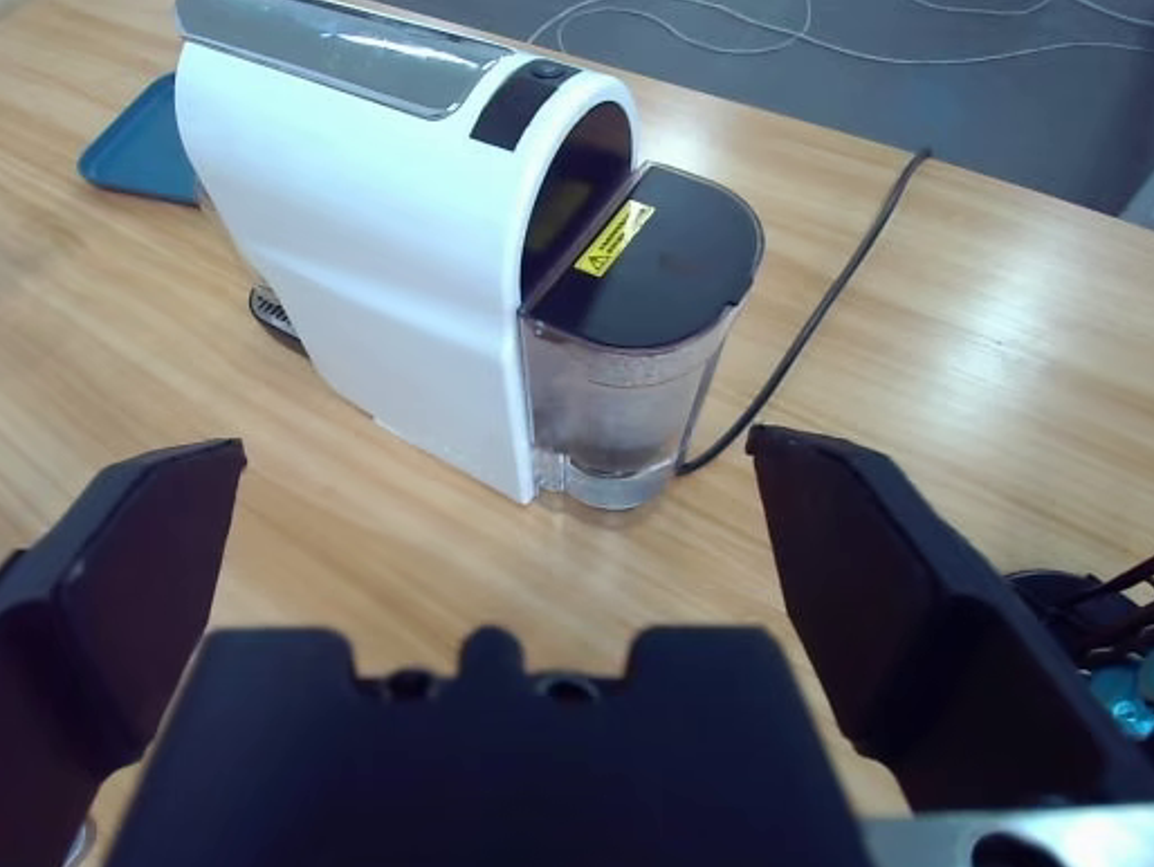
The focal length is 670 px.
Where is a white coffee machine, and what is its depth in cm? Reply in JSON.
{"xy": [517, 293], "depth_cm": 25.8}
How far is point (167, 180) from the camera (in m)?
0.596
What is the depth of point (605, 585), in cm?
37.6
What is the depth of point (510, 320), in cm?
26.6
